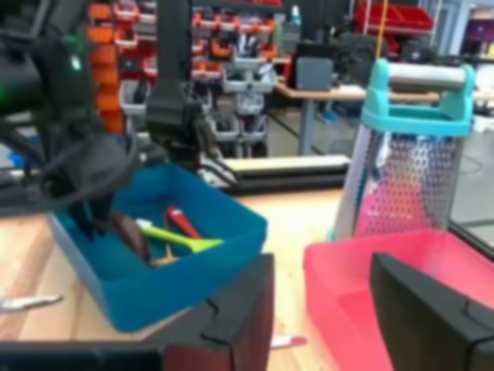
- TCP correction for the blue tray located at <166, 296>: left by 12.5cm, down by 14.9cm
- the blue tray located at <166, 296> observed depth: 34.6cm
